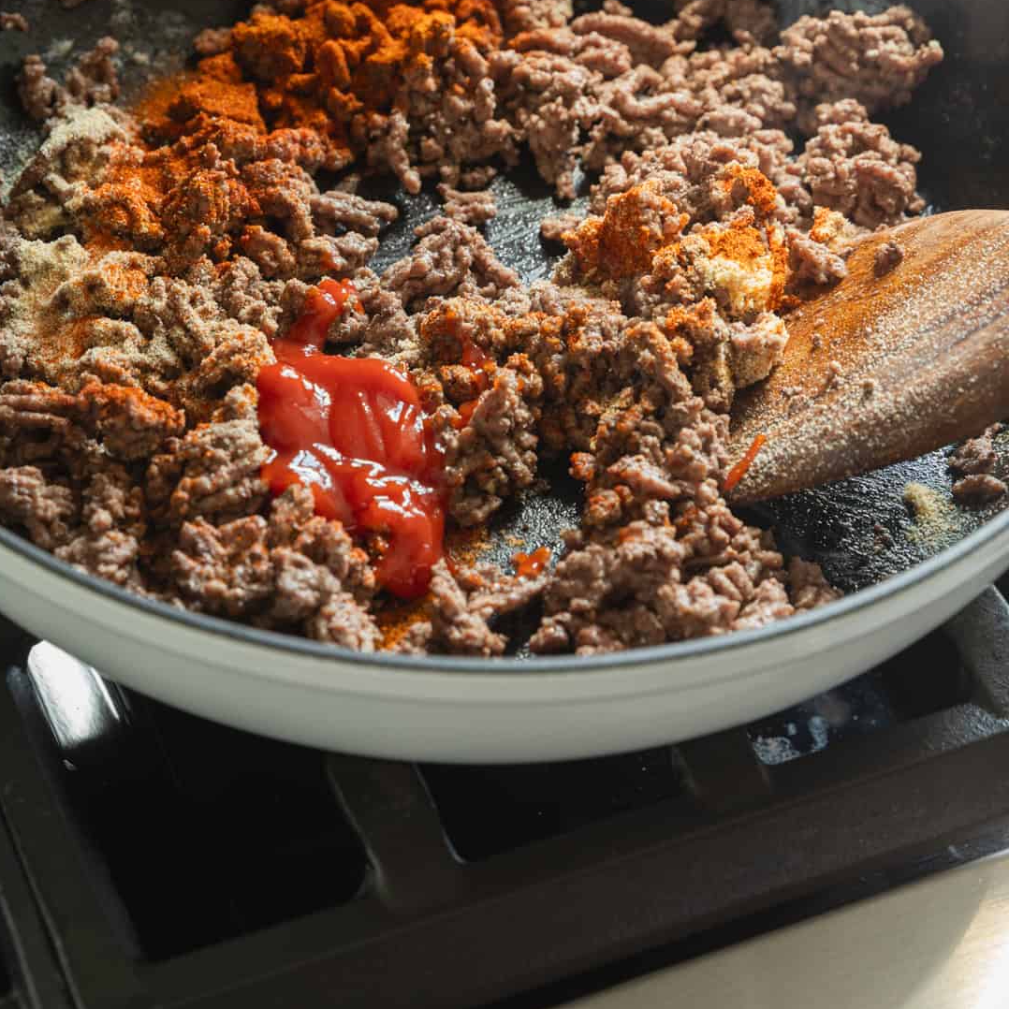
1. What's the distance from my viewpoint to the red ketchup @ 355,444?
542 millimeters
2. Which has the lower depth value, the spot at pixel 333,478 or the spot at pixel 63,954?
the spot at pixel 63,954
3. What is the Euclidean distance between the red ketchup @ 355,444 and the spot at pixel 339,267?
61 millimeters
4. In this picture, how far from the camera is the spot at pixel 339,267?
585 millimeters
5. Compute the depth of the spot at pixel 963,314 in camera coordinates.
541 millimeters
